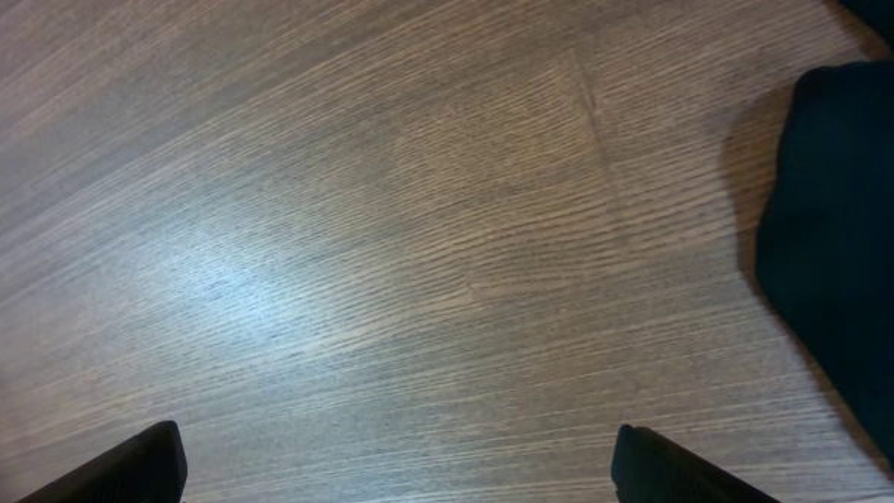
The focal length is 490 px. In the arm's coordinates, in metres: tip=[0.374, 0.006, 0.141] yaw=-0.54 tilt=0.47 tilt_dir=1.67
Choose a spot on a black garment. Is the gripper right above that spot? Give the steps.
Black garment: at (825, 233)
Spot straight below the gripper: (499, 324)
Error right in the picture ≈ 0.127 m
Error up in the picture ≈ 0.045 m
Picture right, in the arm's axes = (cos(yaw), sin(yaw)) = (cos(-0.54), sin(-0.54)) = (0.858, -0.514)
Picture up, in the arm's axes = (-sin(yaw), cos(yaw)) = (0.514, 0.858)
Move = error right × picture right + error up × picture up = 0.127 × (0.858, -0.514) + 0.045 × (0.514, 0.858) = (0.132, -0.027) m
Goal = tip + move = (0.374, 0.006) + (0.132, -0.027) = (0.506, -0.021) m
Length of the move = √(0.132² + (-0.027)²) = 0.135 m
Lined up (within 0.02 m)? 0.135 ≥ 0.02, so no
